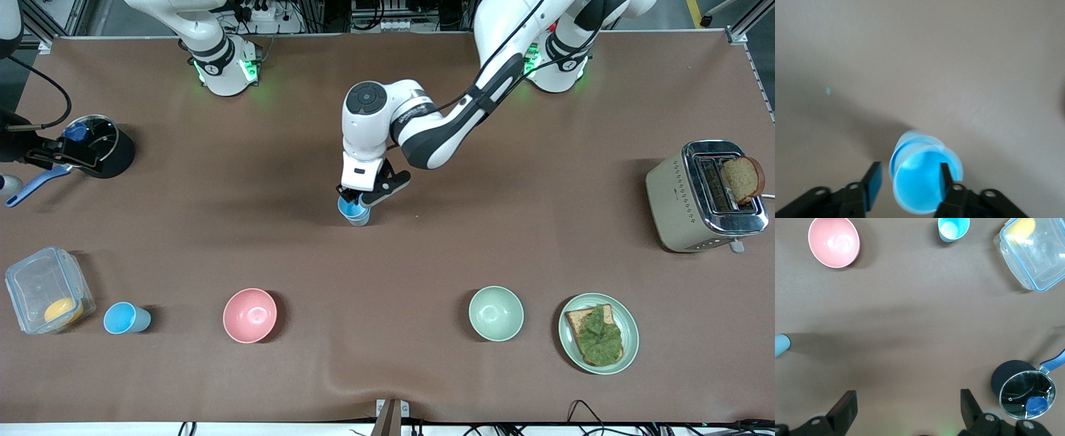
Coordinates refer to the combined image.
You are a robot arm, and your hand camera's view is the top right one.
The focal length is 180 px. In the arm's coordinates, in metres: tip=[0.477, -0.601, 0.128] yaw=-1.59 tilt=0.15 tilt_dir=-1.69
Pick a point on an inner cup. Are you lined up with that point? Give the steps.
Inner cup: pixel (923, 182)
Spot straight below the gripper: (907, 163)
Offset right in the picture: about 0.022 m
Offset up in the picture: about -0.042 m
Picture right, in the arm's axes = (cos(yaw), sin(yaw)) = (cos(-1.59), sin(-1.59)) = (-0.019, -1.000)
Picture up, in the arm's axes = (-sin(yaw), cos(yaw)) = (1.000, -0.019)
Move = offset right * picture right + offset up * picture up = 0.022 * (-0.019, -1.000) + (-0.042) * (1.000, -0.019) = (-0.042, -0.021) m
New position = tip + move = (0.477, -0.601) + (-0.042, -0.021) = (0.435, -0.622) m
Length of the move = sqrt((-0.042)^2 + (-0.021)^2) = 0.047 m
Lined up (within 0.02 m)? 0.047 >= 0.02, so no
